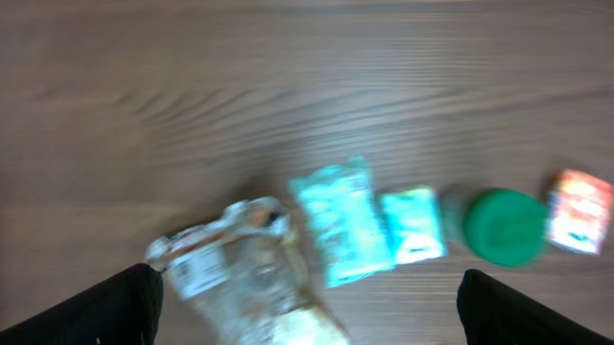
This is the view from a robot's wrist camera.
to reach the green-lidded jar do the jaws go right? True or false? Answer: True.
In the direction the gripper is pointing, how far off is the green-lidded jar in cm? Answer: For the fingertips to be even with the green-lidded jar, the arm must advance 15 cm.
